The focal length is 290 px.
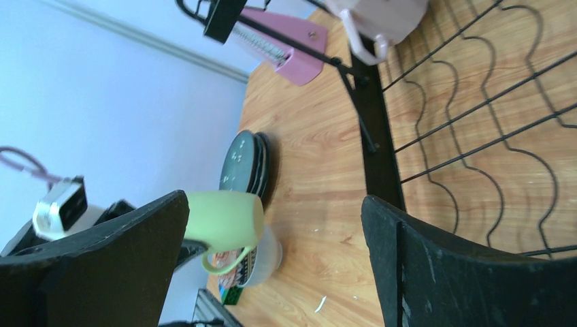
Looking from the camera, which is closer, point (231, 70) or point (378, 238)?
point (378, 238)

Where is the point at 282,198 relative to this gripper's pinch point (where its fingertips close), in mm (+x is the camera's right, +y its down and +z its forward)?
(-1, 56, 438)

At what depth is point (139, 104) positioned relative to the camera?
0.880m

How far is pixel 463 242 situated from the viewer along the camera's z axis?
0.083m

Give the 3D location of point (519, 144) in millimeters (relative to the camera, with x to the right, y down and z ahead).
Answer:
(196, -14, 242)

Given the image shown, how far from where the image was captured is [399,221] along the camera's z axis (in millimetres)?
100

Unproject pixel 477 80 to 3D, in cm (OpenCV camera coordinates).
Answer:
(19.1, -8.1, 28.9)

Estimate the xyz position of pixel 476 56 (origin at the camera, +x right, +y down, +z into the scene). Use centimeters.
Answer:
(19.5, -10.8, 29.5)

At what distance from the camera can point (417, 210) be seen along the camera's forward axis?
12.27 inches

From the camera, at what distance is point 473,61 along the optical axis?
0.296m

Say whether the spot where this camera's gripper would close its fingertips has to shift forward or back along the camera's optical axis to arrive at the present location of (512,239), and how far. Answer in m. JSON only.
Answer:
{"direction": "forward", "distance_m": 0.081}

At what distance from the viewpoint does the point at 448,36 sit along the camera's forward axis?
33.0cm

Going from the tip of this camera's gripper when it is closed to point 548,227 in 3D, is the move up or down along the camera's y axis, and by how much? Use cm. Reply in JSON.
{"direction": "down", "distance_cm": 3.1}

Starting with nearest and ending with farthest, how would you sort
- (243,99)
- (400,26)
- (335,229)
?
(400,26)
(335,229)
(243,99)

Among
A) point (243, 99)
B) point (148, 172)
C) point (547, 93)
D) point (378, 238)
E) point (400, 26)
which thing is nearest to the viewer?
point (378, 238)

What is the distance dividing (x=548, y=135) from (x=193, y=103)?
0.907 meters

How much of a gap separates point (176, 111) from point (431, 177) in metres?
0.820

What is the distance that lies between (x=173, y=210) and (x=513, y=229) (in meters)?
0.256

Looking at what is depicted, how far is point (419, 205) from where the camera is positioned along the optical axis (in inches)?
12.24

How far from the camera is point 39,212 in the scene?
0.304 metres

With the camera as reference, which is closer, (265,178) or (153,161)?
(265,178)

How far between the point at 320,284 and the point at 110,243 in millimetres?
382

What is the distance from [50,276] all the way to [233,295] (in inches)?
25.33

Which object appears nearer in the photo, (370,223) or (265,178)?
(370,223)

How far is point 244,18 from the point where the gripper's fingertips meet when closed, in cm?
19.4

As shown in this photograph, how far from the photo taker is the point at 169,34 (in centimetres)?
88.0

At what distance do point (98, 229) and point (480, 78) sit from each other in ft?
1.099
